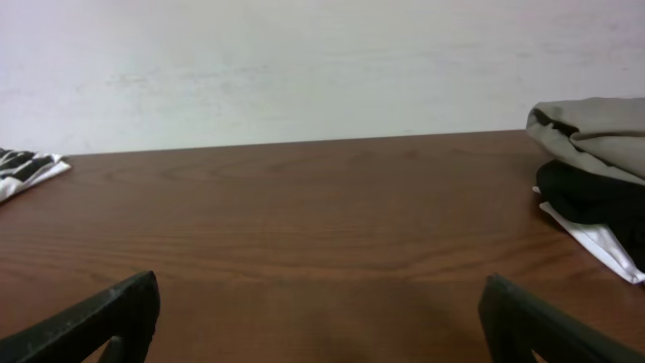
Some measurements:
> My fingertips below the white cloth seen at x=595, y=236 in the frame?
yep
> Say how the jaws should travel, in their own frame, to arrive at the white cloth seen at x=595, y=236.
right: 262 millimetres, down: 106 millimetres, forward: 189 millimetres
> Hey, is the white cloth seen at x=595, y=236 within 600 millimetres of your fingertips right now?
yep
